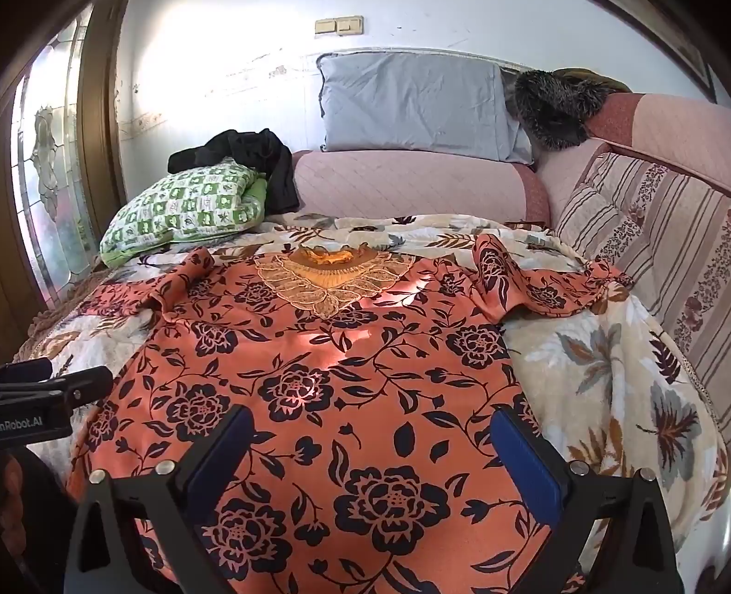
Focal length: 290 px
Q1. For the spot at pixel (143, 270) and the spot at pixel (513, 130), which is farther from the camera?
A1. The spot at pixel (513, 130).

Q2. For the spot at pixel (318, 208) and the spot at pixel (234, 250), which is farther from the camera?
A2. The spot at pixel (318, 208).

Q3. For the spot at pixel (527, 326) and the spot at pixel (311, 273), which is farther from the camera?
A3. The spot at pixel (311, 273).

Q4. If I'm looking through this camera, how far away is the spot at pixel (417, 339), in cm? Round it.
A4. Around 33cm.

